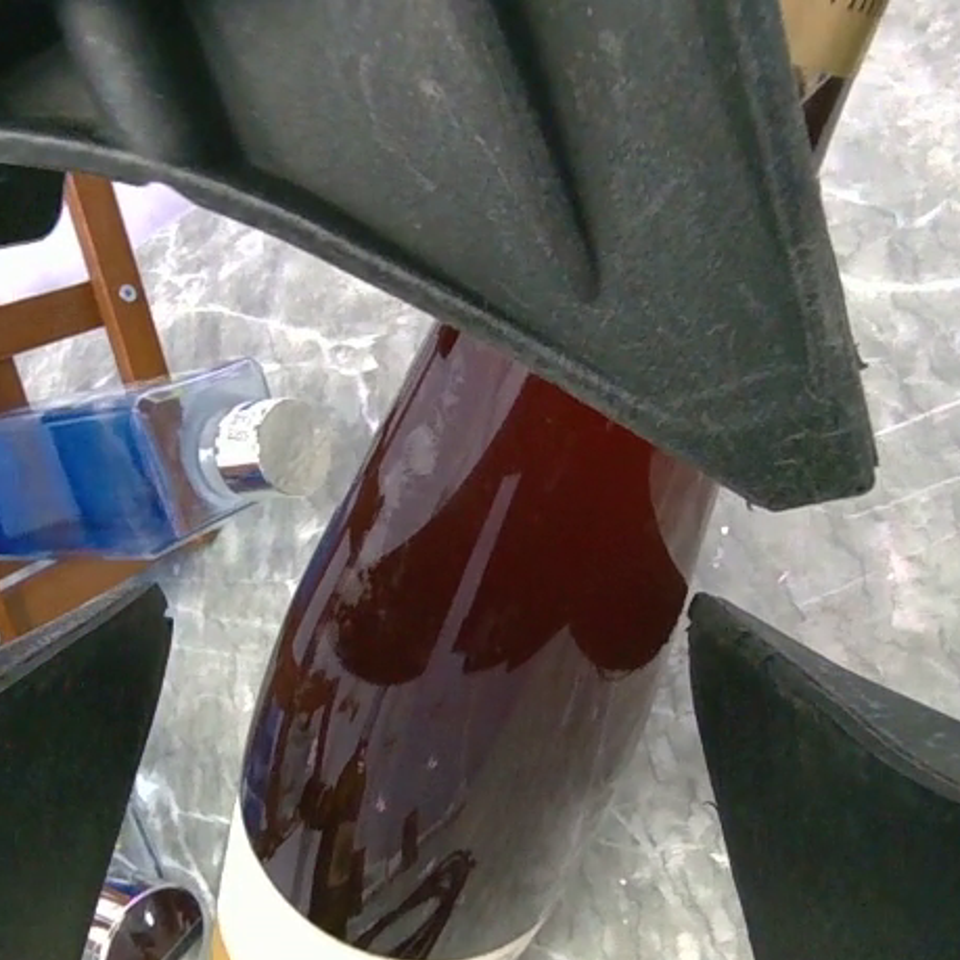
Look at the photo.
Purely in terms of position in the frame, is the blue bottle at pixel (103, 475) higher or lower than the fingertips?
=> The blue bottle at pixel (103, 475) is higher in the frame.
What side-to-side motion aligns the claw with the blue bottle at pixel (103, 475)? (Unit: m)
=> 0.129 m to the left.
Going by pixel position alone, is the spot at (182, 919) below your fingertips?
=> Yes.
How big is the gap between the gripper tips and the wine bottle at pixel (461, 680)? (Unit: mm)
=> The wine bottle at pixel (461, 680) is 15 mm away.
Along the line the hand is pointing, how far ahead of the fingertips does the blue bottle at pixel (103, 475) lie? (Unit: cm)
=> The blue bottle at pixel (103, 475): 13.9 cm.
